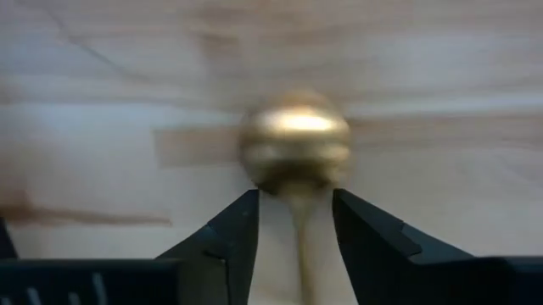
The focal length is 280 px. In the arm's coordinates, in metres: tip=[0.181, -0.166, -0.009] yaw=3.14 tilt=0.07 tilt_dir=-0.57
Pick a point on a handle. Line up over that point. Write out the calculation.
Handle: pixel (304, 249)
Spot straight below the gripper: (298, 202)
Error right in the image ≈ 0.003 m
Error up in the image ≈ -0.024 m
Image right, in the arm's axes = (cos(yaw), sin(yaw)) = (cos(3.14), sin(3.14)) = (-1.000, 0.002)
Image up, in the arm's axes = (-sin(yaw), cos(yaw)) = (-0.002, -1.000)
Move = error right * image right + error up * image up = 0.003 * (-1.000, 0.002) + (-0.024) * (-0.002, -1.000) = (-0.003, 0.024) m
Target = tip + move = (0.181, -0.166) + (-0.003, 0.024) = (0.178, -0.142) m
Length of the move = sqrt((-0.003)^2 + 0.024^2) = 0.024 m
Lined up already (within 0.02 m)? 0.024 >= 0.02, so no
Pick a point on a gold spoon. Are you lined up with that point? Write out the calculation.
Gold spoon: pixel (295, 140)
Spot straight below the gripper: (298, 202)
Error right in the image ≈ -0.002 m
Error up in the image ≈ 0.028 m
Image right, in the arm's axes = (cos(yaw), sin(yaw)) = (cos(3.14), sin(3.14)) = (-1.000, 0.002)
Image up, in the arm's axes = (-sin(yaw), cos(yaw)) = (-0.002, -1.000)
Move = error right * image right + error up * image up = -0.002 * (-1.000, 0.002) + 0.028 * (-0.002, -1.000) = (0.002, -0.028) m
Target = tip + move = (0.181, -0.166) + (0.002, -0.028) = (0.183, -0.194) m
Length of the move = sqrt(0.002^2 + (-0.028)^2) = 0.028 m
Lined up (within 0.02 m)? 0.028 >= 0.02, so no
